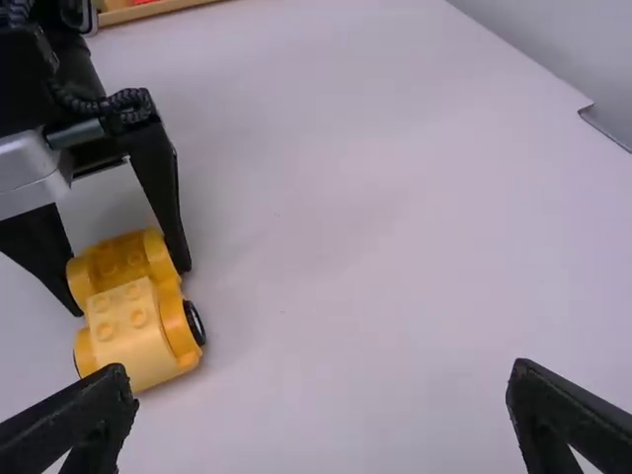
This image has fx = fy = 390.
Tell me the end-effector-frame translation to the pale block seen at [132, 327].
0.091 m to the left, 0.047 m down, 0.080 m forward
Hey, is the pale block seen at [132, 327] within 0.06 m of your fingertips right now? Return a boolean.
False
